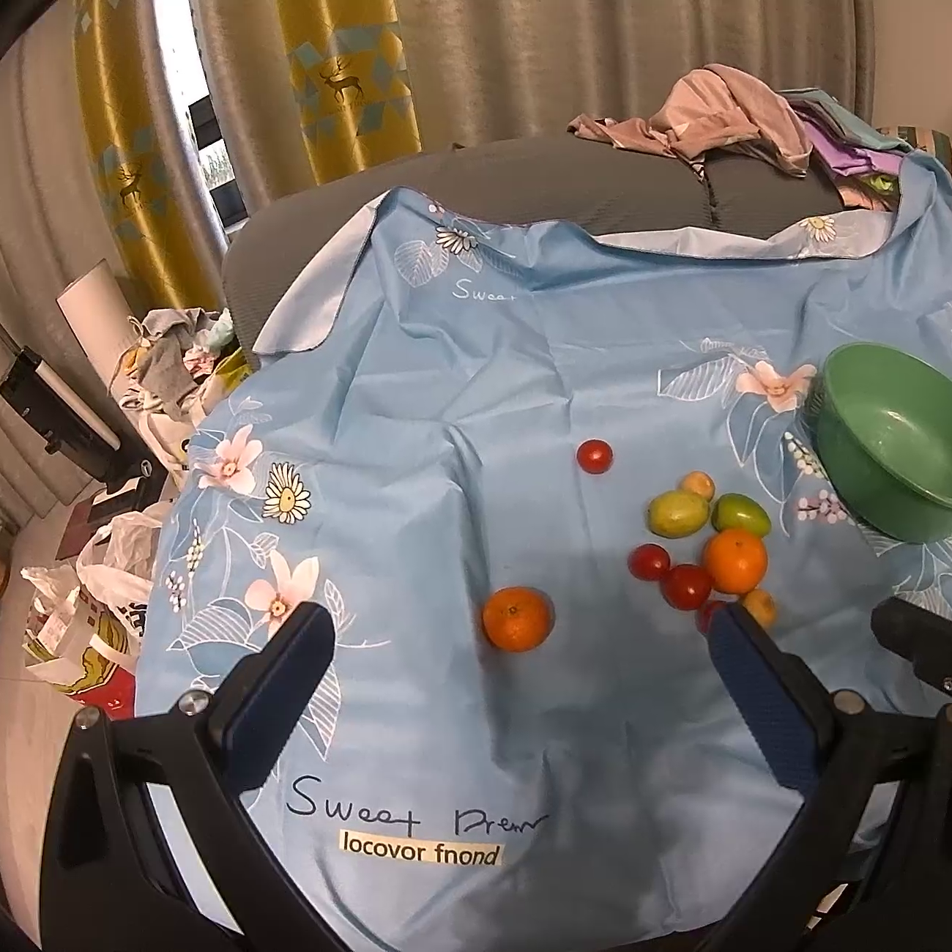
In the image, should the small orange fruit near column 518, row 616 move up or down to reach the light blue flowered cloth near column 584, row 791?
Down

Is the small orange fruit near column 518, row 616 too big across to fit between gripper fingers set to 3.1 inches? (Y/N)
N

